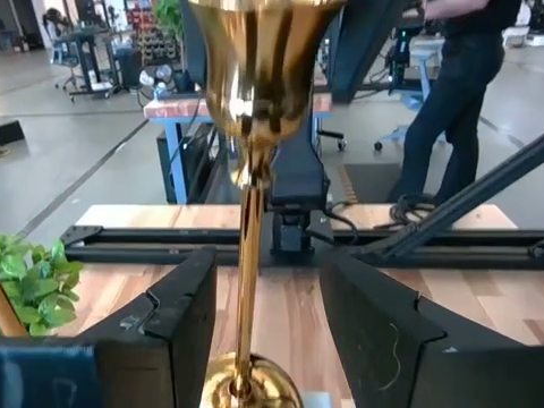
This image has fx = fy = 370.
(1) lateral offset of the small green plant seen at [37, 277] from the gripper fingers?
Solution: left by 206 mm
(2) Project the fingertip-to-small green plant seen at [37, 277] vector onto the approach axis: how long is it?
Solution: 217 mm
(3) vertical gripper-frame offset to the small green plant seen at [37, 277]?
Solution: down by 131 mm
